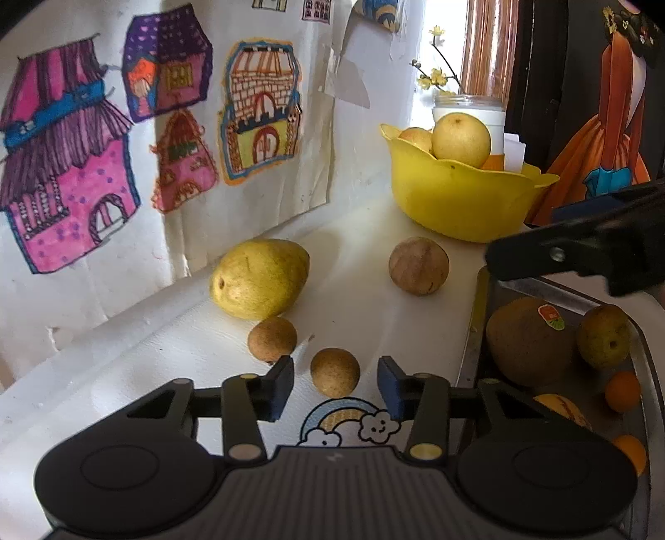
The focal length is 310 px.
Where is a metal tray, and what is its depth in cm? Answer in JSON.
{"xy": [474, 345], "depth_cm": 18.6}
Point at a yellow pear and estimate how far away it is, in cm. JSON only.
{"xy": [260, 277], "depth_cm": 17.8}
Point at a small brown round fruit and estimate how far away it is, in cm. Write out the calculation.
Location: (335, 372)
Edges: (335, 347), (335, 398)
Apparent size = 398 - 347 = 51 px
Real size: about 2.8 cm
Depth = focal length * real size / apparent size = 310 * 2.8 / 51 = 17.0 cm
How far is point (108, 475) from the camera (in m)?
0.042
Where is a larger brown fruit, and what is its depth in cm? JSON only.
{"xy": [419, 266], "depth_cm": 22.9}
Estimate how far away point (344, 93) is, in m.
0.268
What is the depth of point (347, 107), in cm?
28.2
